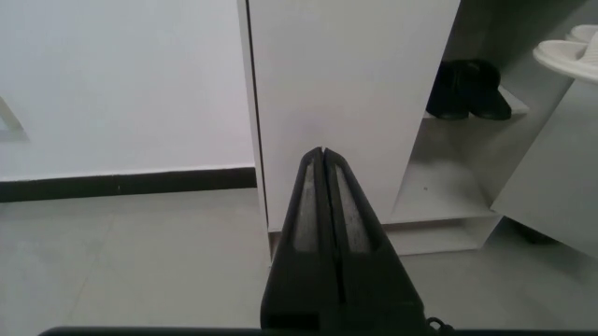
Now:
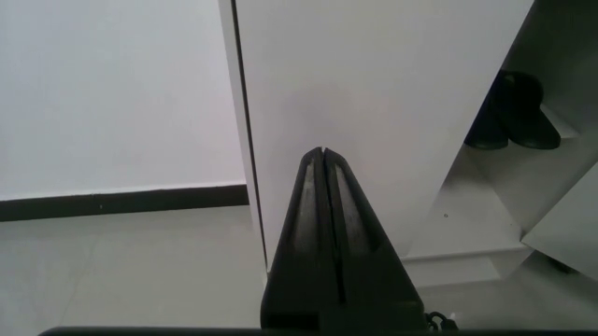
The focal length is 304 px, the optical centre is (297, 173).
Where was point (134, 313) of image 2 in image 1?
[150, 276]
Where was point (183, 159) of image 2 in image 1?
[194, 142]
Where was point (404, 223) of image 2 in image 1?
[384, 183]
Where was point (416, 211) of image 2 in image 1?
[393, 171]
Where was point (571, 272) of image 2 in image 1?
[538, 241]
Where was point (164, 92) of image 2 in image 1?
[181, 80]
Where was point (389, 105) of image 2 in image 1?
[364, 73]
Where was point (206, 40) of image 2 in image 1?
[218, 35]
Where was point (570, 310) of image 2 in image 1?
[536, 271]
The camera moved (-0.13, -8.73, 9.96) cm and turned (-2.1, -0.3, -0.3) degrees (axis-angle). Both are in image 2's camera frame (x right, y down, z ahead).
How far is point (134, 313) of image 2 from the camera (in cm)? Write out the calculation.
Same point in image 1: (150, 276)
Lens distortion: small
Corrected for the turn = (150, 276) rotated by (2.1, 0.3, 0.3) degrees = (153, 263)
Shift in y = 263 - 313 = -50 px
Pixels from centre = 263 - 173 = 90 px
Depth = (focal length × move down - pixels from centre × move ahead) / shift = (304 × (-8.73) - 90 × 9.96) / (-50) = (-2653.92 - 896.4) / (-50) = -3550.32 / (-50) = 71.0 cm
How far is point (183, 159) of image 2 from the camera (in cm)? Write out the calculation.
Same point in image 1: (194, 142)
Lens distortion: small
Corrected for the turn = (194, 142) rotated by (2.1, 0.3, 0.3) degrees = (196, 130)
Shift in y = 130 - 159 = -29 px
Pixels from centre = 130 - 173 = -43 px
Depth = (focal length × move down - pixels from centre × move ahead) / shift = (304 × (-8.73) - (-43) × 9.96) / (-29) = (-2653.92 - (-428.28)) / (-29) = -2225.64 / (-29) = 76.7 cm
